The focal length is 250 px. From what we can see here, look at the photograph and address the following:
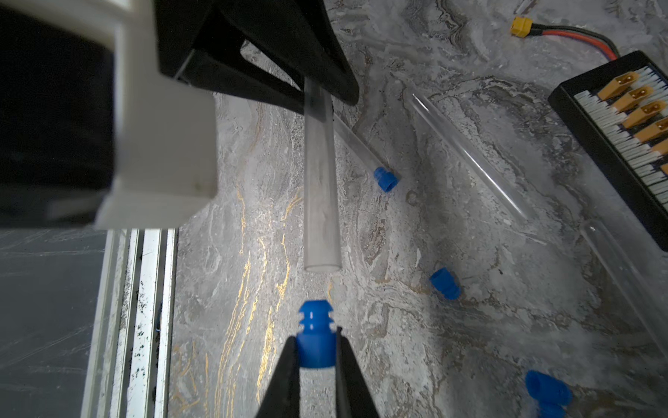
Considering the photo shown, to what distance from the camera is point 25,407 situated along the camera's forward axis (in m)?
0.23

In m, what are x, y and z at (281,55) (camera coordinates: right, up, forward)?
(-0.023, 0.062, 0.109)

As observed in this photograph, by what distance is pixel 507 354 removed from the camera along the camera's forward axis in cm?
19.3

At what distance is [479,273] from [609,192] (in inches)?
4.74

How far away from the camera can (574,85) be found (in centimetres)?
22.4

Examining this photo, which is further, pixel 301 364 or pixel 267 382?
pixel 267 382

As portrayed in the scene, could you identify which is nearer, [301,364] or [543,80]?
[301,364]

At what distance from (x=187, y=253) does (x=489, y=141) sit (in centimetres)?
31.6

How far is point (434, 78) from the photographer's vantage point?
0.880 feet

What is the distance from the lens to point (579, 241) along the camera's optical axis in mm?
207

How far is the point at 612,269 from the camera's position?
0.631 feet

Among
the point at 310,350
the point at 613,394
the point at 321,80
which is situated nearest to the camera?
the point at 310,350

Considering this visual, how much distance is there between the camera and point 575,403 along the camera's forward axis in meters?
0.18

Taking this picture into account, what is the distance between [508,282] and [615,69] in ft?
0.63

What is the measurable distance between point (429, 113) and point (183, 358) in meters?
0.32

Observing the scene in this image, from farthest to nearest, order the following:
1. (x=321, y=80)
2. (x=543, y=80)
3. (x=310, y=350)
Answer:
(x=543, y=80) → (x=321, y=80) → (x=310, y=350)

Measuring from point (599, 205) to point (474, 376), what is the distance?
16.3 cm

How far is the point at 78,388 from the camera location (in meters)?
0.23

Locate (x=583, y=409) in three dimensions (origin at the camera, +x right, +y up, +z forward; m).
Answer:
(0.169, -0.127, 0.178)

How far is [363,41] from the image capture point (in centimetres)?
29.7

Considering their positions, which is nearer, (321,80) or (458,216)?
(321,80)

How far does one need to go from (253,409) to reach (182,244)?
0.534 ft

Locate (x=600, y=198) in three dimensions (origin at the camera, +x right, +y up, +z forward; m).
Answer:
(0.215, 0.008, 0.213)
